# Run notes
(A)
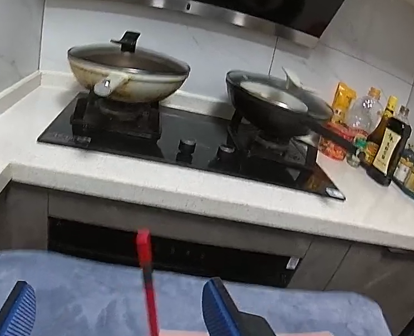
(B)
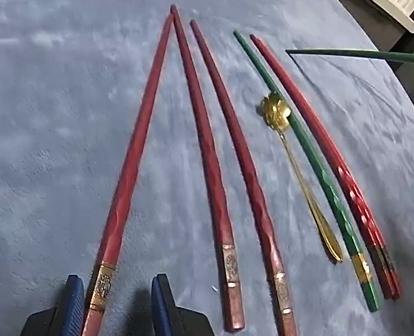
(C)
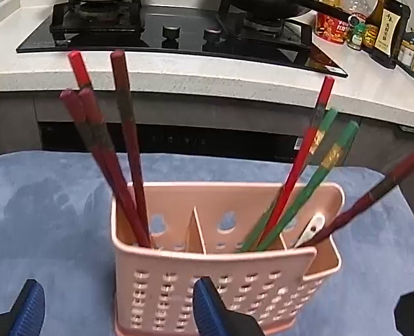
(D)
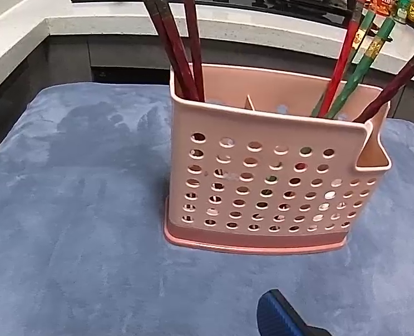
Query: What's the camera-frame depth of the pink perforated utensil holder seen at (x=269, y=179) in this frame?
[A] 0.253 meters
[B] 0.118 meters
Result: A
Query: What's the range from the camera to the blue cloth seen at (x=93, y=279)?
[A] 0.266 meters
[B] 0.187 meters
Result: A
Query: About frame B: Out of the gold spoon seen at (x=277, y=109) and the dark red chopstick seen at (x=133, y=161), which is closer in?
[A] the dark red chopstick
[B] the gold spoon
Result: A
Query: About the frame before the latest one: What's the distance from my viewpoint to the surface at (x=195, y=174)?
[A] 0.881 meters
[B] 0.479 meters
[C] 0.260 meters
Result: B
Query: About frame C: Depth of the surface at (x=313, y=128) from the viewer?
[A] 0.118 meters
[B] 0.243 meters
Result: B
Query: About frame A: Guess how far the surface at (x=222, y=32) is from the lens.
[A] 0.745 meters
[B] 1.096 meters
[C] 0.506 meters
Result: B
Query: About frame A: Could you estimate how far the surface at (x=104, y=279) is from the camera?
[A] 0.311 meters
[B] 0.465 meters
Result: B
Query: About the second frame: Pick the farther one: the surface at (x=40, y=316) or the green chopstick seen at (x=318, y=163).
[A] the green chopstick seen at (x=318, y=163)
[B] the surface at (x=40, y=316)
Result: A
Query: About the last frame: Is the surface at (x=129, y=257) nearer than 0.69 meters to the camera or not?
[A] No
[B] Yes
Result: B
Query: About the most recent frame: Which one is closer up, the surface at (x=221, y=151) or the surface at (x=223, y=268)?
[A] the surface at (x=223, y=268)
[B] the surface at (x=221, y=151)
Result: B
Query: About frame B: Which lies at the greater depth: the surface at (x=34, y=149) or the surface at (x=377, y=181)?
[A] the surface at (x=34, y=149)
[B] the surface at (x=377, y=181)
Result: B
